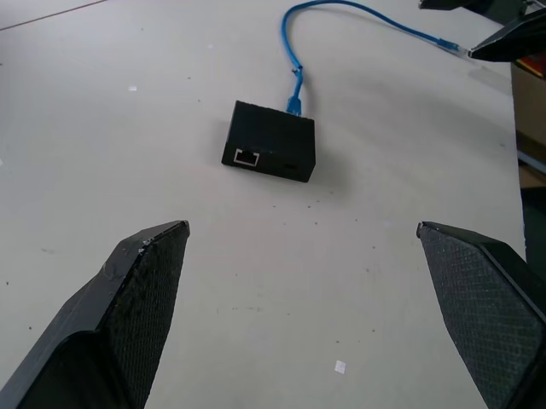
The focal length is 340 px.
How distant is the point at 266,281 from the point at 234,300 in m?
0.021

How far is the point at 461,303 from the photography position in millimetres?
80

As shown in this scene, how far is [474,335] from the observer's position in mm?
74

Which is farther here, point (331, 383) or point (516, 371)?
point (331, 383)

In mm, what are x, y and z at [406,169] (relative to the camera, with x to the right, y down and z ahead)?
(108, -30, 272)

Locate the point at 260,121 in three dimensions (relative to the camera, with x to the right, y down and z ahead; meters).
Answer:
(-0.008, -0.057, 0.227)

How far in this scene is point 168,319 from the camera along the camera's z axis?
85 millimetres

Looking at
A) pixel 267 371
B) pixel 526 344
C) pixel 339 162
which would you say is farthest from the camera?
pixel 339 162

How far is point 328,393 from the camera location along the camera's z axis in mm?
161

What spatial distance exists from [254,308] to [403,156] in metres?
0.185

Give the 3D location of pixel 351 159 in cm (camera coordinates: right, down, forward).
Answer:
(6.0, -3.5, 25.9)

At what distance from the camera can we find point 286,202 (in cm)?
22.0

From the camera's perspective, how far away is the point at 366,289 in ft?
0.648

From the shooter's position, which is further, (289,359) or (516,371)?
(289,359)

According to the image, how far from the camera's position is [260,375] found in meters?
0.155

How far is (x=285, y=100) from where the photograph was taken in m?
0.280

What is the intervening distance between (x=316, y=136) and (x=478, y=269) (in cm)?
20.2

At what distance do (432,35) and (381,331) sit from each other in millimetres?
410

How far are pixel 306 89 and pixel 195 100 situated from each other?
100 mm

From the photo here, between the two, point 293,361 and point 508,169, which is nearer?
point 293,361

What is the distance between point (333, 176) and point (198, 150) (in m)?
0.097

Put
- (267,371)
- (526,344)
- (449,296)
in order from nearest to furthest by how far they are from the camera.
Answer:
1. (526,344)
2. (449,296)
3. (267,371)

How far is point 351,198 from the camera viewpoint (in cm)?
23.6
